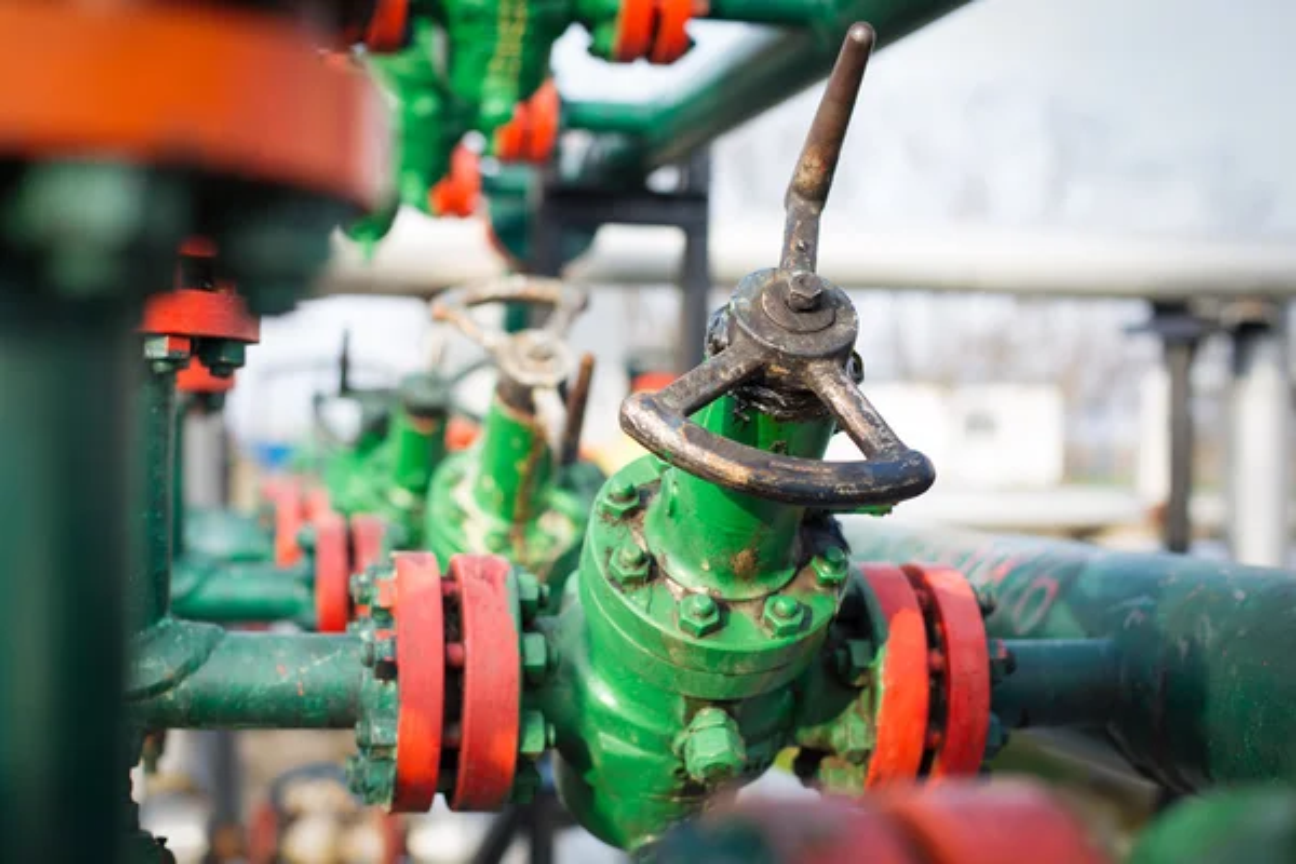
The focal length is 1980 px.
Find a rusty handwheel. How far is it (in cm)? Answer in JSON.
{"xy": [789, 353], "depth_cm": 151.6}
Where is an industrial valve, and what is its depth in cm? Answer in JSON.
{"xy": [517, 439], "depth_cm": 251.7}
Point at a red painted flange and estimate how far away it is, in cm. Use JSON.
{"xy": [487, 683], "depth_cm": 170.4}
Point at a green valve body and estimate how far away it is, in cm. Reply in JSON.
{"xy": [685, 638], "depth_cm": 166.6}
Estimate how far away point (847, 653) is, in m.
1.81
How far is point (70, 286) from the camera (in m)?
0.98
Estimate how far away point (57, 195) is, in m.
0.96
